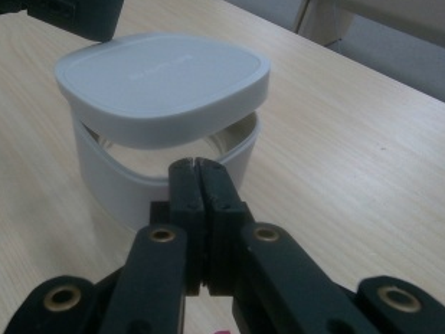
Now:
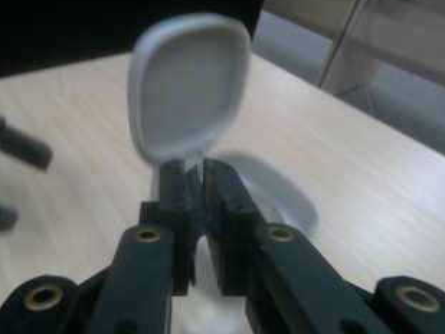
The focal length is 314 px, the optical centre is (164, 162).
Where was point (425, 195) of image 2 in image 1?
[389, 124]
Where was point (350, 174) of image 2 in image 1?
[313, 108]
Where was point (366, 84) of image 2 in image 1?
[338, 39]
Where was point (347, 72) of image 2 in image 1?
[319, 27]
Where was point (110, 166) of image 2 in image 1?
[48, 113]
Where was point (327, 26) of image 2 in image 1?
out of view
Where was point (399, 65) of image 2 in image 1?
[369, 15]
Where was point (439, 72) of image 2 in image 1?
[408, 20]
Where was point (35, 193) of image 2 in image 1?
out of view
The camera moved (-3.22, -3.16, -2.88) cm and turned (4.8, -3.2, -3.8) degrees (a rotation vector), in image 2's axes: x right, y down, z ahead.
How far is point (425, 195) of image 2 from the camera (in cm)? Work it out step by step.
Same point in image 1: (389, 124)
Lens distortion: small
Corrected for the turn = (389, 124) rotated by (-4.8, 3.2, 3.8) degrees = (417, 166)
Disparity in y = 166 - 195 = -29 px
Pixels from centre = 166 - 162 = 4 px
Depth = (focal length * move down - pixels from centre * move ahead) / disparity = (314 * (-3.16) - 4 * (-2.88)) / (-29) = (-992.24 - (-11.52)) / (-29) = -980.72 / (-29) = 33.8 cm
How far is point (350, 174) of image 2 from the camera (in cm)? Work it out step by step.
Same point in image 1: (313, 108)
Lens distortion: small
Corrected for the turn = (313, 108) rotated by (-4.8, 3.2, 3.8) degrees = (336, 144)
Disparity in y = 144 - 174 = -30 px
Pixels from centre = 144 - 162 = -18 px
Depth = (focal length * move down - pixels from centre * move ahead) / disparity = (314 * (-3.16) - (-18) * (-2.88)) / (-30) = (-992.24 - 51.84) / (-30) = -1044.08 / (-30) = 34.8 cm
